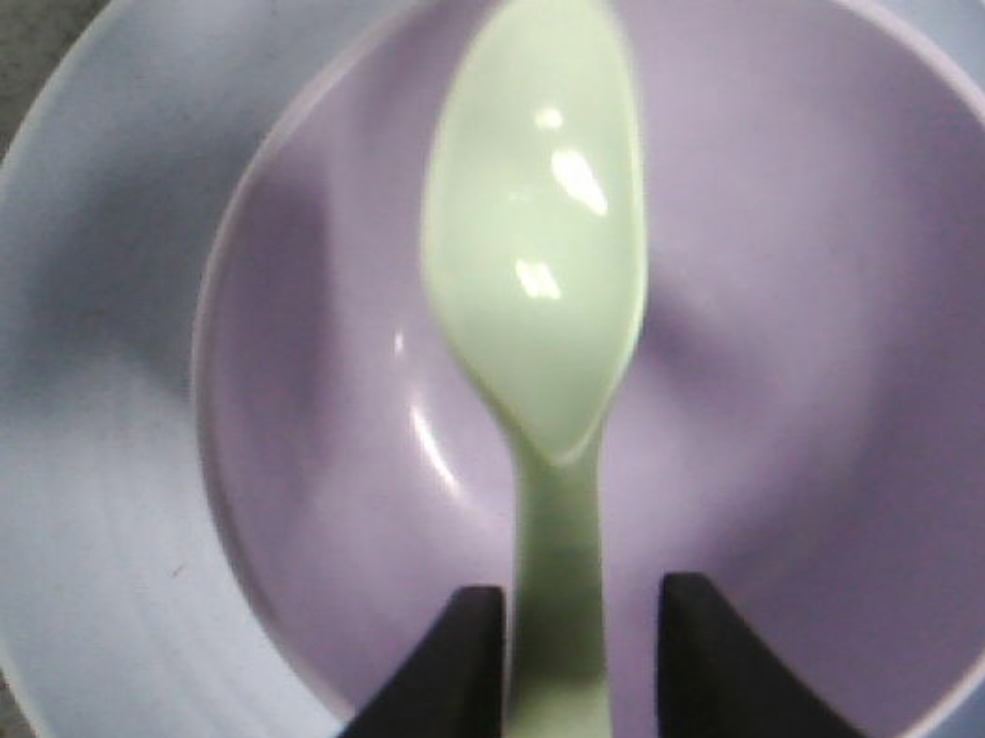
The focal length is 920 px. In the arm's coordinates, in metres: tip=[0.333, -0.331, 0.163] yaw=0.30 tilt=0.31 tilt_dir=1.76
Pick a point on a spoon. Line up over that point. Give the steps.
Spoon: at (533, 191)
Going straight down, the gripper lands at: (582, 640)
Gap right in the picture ≈ -0.006 m
Gap up in the picture ≈ 0.061 m
Picture right, in the arm's axes = (cos(yaw), sin(yaw)) = (cos(0.30), sin(0.30)) = (0.955, 0.296)
Picture up, in the arm's axes = (-sin(yaw), cos(yaw)) = (-0.296, 0.955)
Move = gap right · picture right + gap up · picture up = -0.006 · (0.955, 0.296) + 0.061 · (-0.296, 0.955) = (-0.024, 0.056) m
New position = tip + move = (0.333, -0.331) + (-0.024, 0.056) = (0.309, -0.275) m
Distance to move = √((-0.024)² + 0.056²) = 0.061 m
Lined up before the move (within 0.02 m)? 0.061 ≥ 0.02, so no
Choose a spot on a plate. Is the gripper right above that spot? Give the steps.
Plate: at (169, 709)
Going straight down, the gripper lands at: (582, 640)
Gap right in the picture ≈ -0.078 m
Gap up in the picture ≈ -0.035 m
Picture right, in the arm's axes = (cos(yaw), sin(yaw)) = (cos(0.30), sin(0.30)) = (0.955, 0.296)
Picture up, in the arm's axes = (-sin(yaw), cos(yaw)) = (-0.296, 0.955)
Move = gap right · picture right + gap up · picture up = -0.078 · (0.955, 0.296) + (-0.035) · (-0.296, 0.955) = (-0.064, -0.057) m
New position = tip + move = (0.333, -0.331) + (-0.064, -0.057) = (0.269, -0.388) m
Distance to move = √((-0.064)² + (-0.057)²) = 0.086 m
Lined up (within 0.02 m)? 0.086 ≥ 0.02, so no
